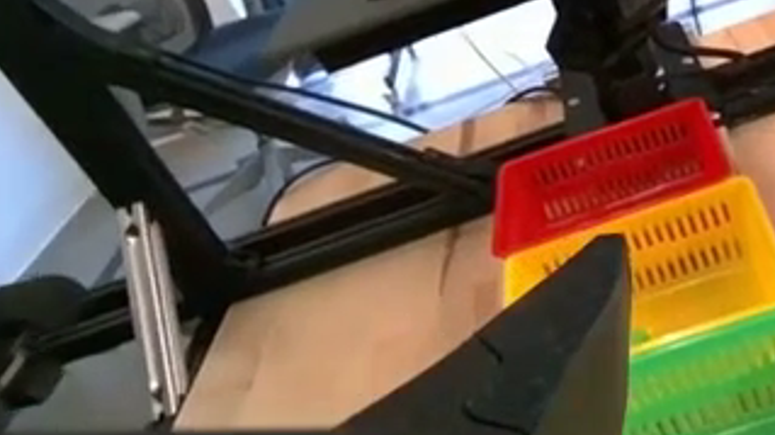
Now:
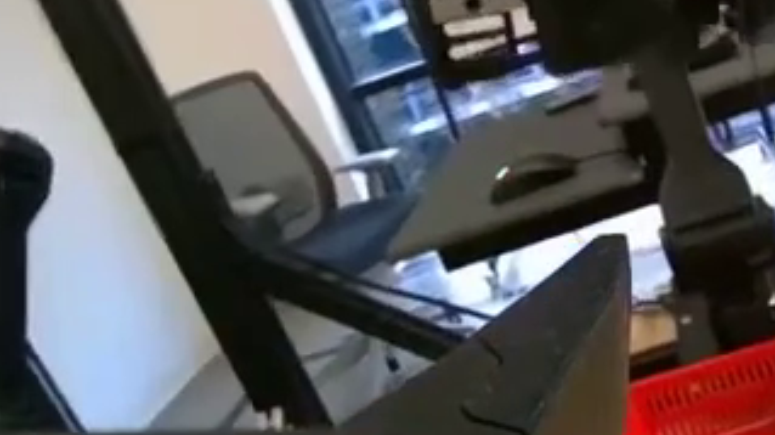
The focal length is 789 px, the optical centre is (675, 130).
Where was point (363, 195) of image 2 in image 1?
[240, 13]
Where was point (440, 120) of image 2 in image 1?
out of view
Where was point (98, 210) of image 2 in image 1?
out of view
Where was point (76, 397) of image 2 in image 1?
out of view
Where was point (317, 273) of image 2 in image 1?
[160, 59]
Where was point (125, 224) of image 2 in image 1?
out of view
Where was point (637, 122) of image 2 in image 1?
out of view
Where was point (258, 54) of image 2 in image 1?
out of view
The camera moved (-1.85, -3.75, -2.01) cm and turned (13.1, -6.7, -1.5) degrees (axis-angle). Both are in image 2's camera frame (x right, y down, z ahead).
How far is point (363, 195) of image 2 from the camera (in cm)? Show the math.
Match in image 1: (240, 13)
Lens distortion: small
Without the rotation = (240, 13) rotated by (-13.1, 6.7, 1.5) degrees = (358, 186)
Parallax in y = 186 - 195 = -9 px, too small to triangulate
Estimated depth ~ 288.5 cm
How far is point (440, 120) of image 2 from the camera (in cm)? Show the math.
Match in image 1: out of view, so can't triangulate
Estimated depth ~ 361.8 cm
